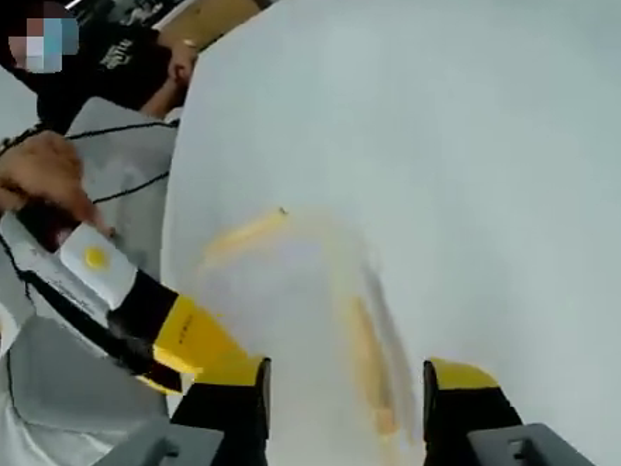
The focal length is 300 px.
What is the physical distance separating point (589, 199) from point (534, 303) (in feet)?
0.289

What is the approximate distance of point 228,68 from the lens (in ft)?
1.416

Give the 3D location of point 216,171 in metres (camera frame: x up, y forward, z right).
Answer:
(0.070, 0.325, -0.109)

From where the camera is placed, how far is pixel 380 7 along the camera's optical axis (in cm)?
32.0

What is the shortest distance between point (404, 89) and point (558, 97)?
0.476ft

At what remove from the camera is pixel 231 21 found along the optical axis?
145.7cm

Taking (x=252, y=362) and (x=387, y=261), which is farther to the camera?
(x=387, y=261)

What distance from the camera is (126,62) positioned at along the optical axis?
25.03 inches

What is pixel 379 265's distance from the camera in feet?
0.648

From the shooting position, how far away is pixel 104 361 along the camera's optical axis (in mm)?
235

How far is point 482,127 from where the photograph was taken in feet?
0.641

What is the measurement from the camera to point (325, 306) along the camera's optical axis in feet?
0.671

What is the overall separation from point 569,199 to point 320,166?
20.2 centimetres

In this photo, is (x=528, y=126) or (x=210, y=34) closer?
(x=528, y=126)

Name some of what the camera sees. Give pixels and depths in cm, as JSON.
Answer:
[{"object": "white table", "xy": [555, 171], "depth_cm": 15.6}, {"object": "container", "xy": [302, 368], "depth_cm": 19.6}]

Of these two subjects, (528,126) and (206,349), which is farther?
(528,126)

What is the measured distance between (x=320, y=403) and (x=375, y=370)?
46 mm

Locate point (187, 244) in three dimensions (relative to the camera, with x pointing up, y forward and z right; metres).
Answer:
(-0.012, 0.302, -0.132)
